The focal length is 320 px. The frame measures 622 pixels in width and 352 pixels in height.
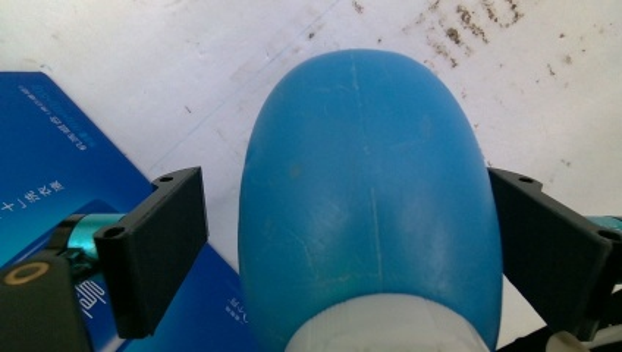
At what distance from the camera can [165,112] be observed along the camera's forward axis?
213 mm

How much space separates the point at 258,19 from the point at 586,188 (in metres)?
0.251

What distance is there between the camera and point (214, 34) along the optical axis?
0.197 meters

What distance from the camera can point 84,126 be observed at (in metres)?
0.206

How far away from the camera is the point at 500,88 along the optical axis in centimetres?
20.3

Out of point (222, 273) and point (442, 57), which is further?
point (222, 273)

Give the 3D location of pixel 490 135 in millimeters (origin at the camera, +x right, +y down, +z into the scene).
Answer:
(122, -27, 213)

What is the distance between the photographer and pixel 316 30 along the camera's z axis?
0.640 ft

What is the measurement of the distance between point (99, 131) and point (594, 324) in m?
0.259

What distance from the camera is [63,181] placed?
16.9 cm

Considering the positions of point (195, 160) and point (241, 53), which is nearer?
point (241, 53)

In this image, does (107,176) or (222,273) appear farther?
(222,273)

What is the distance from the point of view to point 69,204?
0.538ft

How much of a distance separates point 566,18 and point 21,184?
310mm

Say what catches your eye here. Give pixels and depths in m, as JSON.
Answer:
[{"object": "dark blue printed box", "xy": [46, 167], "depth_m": 0.165}]

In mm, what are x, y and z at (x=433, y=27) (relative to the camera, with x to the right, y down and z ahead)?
(76, -91, 193)

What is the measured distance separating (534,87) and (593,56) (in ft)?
0.120

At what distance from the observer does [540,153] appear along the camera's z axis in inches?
8.48
